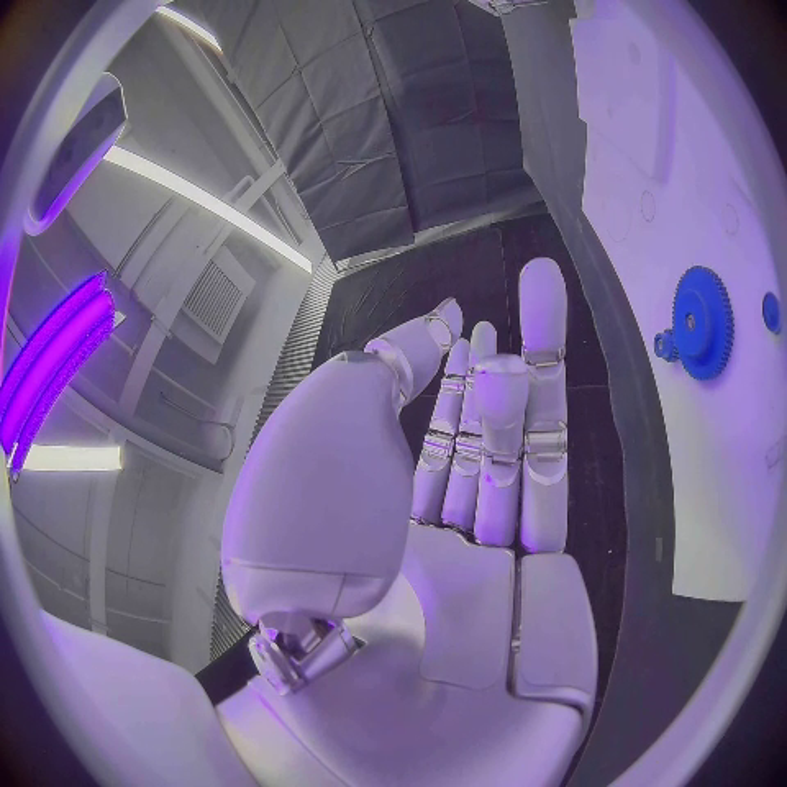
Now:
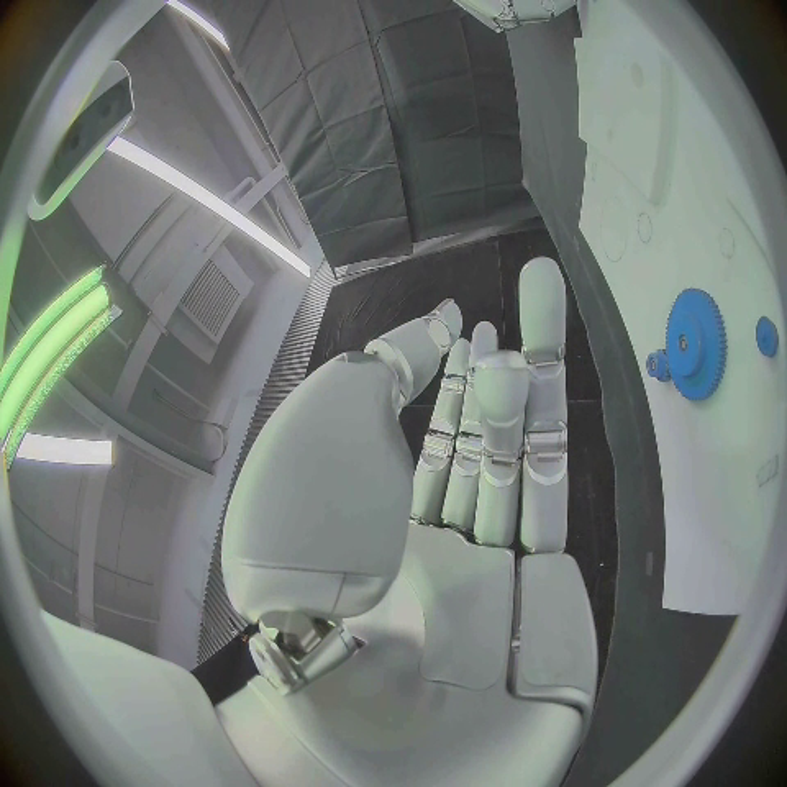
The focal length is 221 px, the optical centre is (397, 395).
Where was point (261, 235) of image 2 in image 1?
[261, 233]
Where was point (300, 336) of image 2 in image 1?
[304, 332]
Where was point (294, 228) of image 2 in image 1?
[294, 224]
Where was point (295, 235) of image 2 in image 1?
[296, 230]
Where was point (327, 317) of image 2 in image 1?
[330, 311]
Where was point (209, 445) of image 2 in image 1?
[216, 444]
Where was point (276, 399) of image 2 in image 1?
[281, 396]
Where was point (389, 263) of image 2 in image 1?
[391, 254]
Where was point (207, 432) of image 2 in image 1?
[214, 431]
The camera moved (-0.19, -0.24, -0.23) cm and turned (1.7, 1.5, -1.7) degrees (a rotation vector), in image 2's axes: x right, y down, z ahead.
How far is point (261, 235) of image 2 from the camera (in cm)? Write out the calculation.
Match in image 1: (261, 233)
Lens distortion: too large to triangulate
Estimated depth ≈ 132.3 cm
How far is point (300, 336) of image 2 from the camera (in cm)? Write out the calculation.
Match in image 1: (304, 332)
Lens distortion: too large to triangulate
Estimated depth ≈ 141.7 cm
